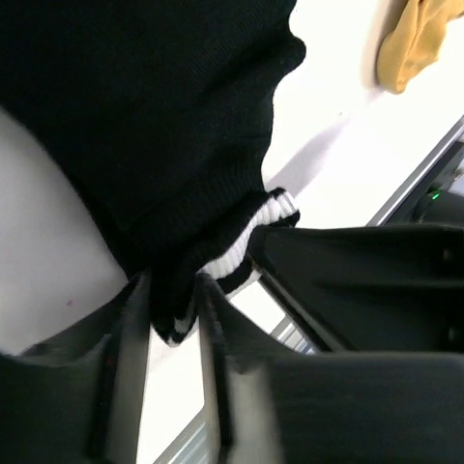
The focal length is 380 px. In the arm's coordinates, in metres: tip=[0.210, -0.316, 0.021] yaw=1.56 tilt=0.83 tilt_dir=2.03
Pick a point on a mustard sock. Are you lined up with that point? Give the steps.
Mustard sock: pixel (409, 48)
Spot straight below the gripper: (174, 279)
Error right in the picture ≈ 0.158 m
Error up in the picture ≈ 0.076 m
Picture right, in the arm's axes = (cos(yaw), sin(yaw)) = (cos(1.56), sin(1.56)) = (0.011, 1.000)
Picture up, in the arm's axes = (-sin(yaw), cos(yaw)) = (-1.000, 0.011)
Move = error right · picture right + error up · picture up = 0.158 · (0.011, 1.000) + 0.076 · (-1.000, 0.011) = (-0.074, 0.159) m
Goal = tip + move = (0.210, -0.316) + (-0.074, 0.159) = (0.136, -0.157) m
Length of the move = √((-0.074)² + 0.159²) = 0.175 m
Lined up (within 0.02 m)? 0.175 ≥ 0.02, so no
